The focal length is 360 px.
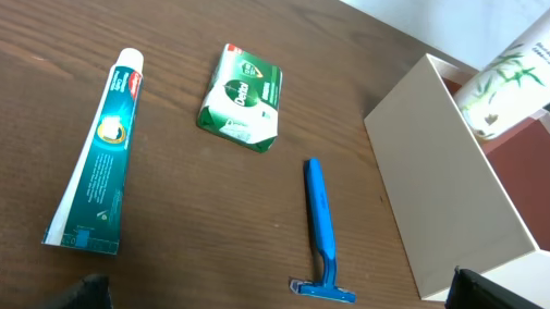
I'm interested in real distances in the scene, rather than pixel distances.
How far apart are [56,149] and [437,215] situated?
0.26 m

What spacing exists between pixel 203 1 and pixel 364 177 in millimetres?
249

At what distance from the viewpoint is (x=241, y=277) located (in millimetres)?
207

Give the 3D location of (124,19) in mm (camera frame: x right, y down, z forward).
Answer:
(-128, -115, 303)

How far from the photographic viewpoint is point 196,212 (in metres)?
0.22

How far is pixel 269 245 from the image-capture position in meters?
0.23

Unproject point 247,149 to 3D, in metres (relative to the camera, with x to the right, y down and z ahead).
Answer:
(-0.021, -0.004, 0.275)

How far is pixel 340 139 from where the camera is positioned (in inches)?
13.36

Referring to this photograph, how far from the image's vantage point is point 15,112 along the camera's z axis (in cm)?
20.5

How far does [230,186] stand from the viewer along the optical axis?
24.5 cm

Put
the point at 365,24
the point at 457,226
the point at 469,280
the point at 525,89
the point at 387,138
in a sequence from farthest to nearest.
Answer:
the point at 365,24
the point at 387,138
the point at 525,89
the point at 457,226
the point at 469,280

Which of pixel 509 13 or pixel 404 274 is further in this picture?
pixel 509 13

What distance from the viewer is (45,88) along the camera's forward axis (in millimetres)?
225

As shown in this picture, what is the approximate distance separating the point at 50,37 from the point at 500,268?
339 millimetres

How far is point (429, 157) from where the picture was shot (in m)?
0.28

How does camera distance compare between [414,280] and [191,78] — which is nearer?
[414,280]

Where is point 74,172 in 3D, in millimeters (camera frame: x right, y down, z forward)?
(-107, 10, 188)

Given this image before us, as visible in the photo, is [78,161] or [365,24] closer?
[78,161]

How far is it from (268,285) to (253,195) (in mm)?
64

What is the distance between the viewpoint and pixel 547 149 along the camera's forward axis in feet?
1.25

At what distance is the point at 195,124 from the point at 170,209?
0.08 meters

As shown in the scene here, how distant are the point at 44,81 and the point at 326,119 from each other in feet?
0.77

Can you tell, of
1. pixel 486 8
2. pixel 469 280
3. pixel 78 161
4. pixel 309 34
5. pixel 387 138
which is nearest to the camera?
pixel 469 280
